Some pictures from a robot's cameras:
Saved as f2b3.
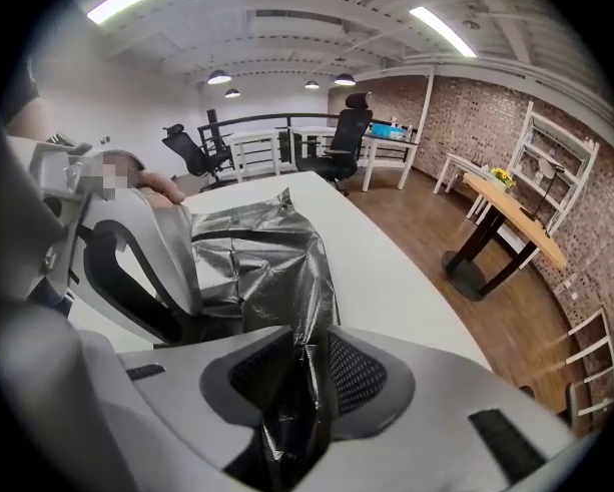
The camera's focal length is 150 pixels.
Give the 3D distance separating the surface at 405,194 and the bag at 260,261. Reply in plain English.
Going straight from the surface at 405,194 to the bag at 260,261 covers 2529 millimeters.

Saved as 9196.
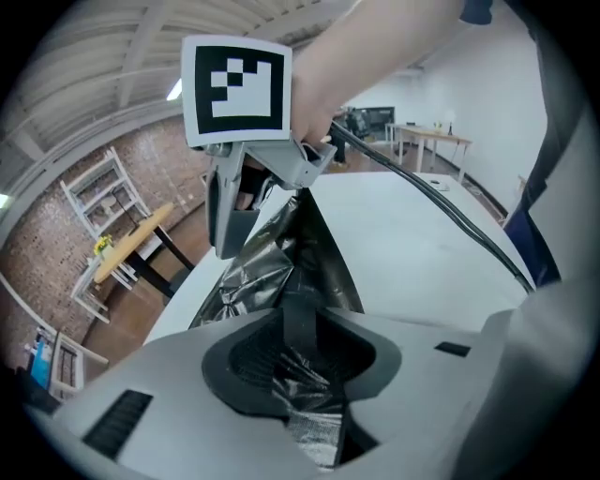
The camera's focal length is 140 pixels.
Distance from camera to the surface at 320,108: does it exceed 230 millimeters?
nope

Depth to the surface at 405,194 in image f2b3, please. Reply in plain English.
Along the camera's viewing axis, the surface at 405,194 in image f2b3 is 1988 millimeters out.

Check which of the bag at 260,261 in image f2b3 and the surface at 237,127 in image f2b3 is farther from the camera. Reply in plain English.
In terms of distance to the camera, between the bag at 260,261 in image f2b3 and the surface at 237,127 in image f2b3 the larger belongs to the surface at 237,127 in image f2b3.

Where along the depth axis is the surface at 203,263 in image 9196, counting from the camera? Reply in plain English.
The camera sees the surface at 203,263 in image 9196 at a depth of 252 millimeters.

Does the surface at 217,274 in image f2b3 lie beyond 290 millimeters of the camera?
nope

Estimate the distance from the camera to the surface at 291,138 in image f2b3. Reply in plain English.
By my estimate, the surface at 291,138 in image f2b3 is 2212 millimeters from the camera.

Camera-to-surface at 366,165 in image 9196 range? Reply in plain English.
The range from the camera to the surface at 366,165 in image 9196 is 2649 millimeters.

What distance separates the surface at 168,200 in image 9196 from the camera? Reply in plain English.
The distance from the camera to the surface at 168,200 in image 9196 is 2433 millimeters.

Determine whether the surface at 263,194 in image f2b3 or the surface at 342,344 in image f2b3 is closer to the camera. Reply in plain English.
In the comparison between the surface at 263,194 in image f2b3 and the surface at 342,344 in image f2b3, the closer to the camera is the surface at 342,344 in image f2b3.

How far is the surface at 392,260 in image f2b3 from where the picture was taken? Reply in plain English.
The surface at 392,260 in image f2b3 has a depth from the camera of 176 millimeters.

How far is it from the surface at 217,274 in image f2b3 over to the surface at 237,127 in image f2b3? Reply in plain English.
In the real scene, the surface at 217,274 in image f2b3 and the surface at 237,127 in image f2b3 are separated by 5334 millimeters, point to point.

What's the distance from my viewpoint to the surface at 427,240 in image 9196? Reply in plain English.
Seen from the camera, the surface at 427,240 in image 9196 lies at a depth of 173 millimeters.

